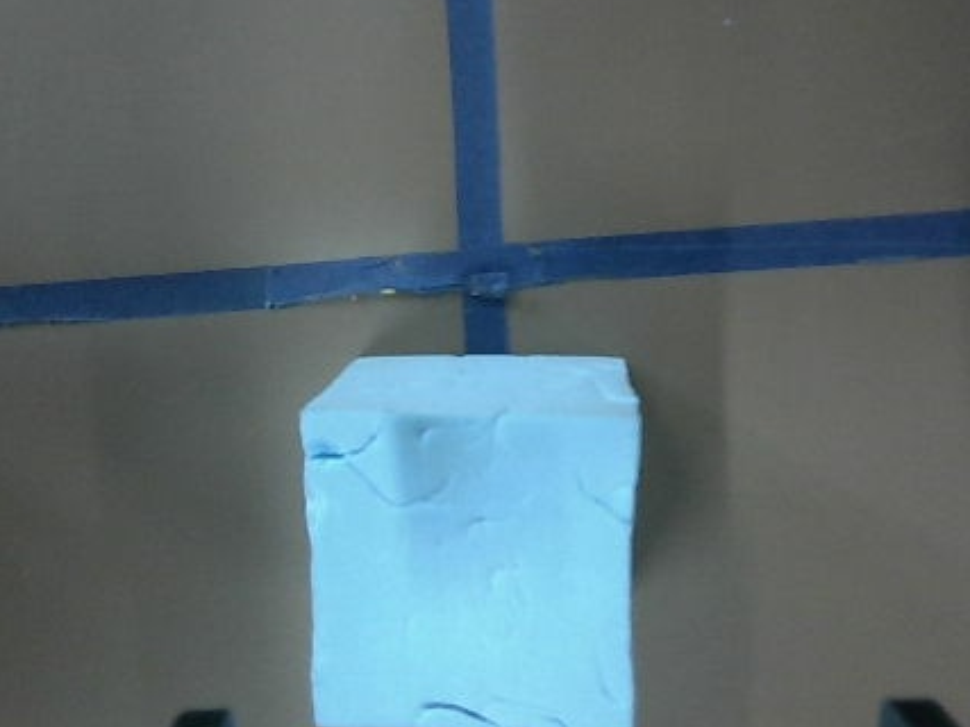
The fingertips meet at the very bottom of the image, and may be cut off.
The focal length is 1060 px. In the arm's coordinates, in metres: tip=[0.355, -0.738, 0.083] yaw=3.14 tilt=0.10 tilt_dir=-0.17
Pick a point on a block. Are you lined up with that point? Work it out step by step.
Block: pixel (471, 480)
Where the gripper would land: (554, 657)
Offset right in the picture ≈ -0.014 m
Offset up in the picture ≈ 0.033 m
Picture right, in the arm's axes = (cos(yaw), sin(yaw)) = (cos(3.14), sin(3.14)) = (-1.000, 0.002)
Picture up, in the arm's axes = (-sin(yaw), cos(yaw)) = (-0.002, -1.000)
Move = offset right * picture right + offset up * picture up = -0.014 * (-1.000, 0.002) + 0.033 * (-0.002, -1.000) = (0.014, -0.033) m
Goal = tip + move = (0.355, -0.738) + (0.014, -0.033) = (0.369, -0.771) m
Length of the move = sqrt(0.014^2 + (-0.033)^2) = 0.036 m
Lined up (within 0.02 m)? 0.036 >= 0.02, so no
